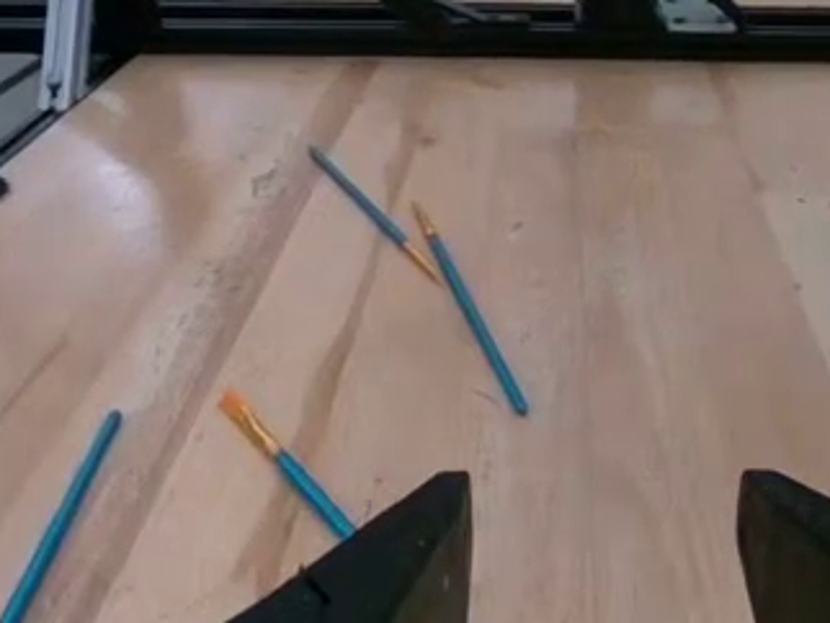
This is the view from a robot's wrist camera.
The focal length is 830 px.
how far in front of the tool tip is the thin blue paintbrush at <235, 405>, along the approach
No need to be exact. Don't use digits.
Seven inches.
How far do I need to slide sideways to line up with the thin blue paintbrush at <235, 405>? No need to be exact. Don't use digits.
Five inches to the left.
